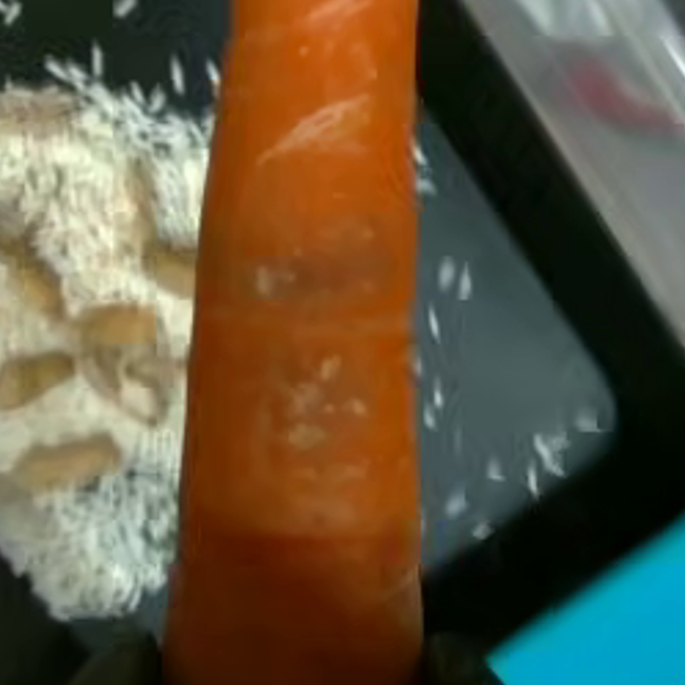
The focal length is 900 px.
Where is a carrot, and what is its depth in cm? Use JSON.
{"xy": [298, 612], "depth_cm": 7.9}
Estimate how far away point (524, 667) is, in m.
0.26
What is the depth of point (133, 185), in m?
0.23
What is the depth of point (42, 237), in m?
0.23
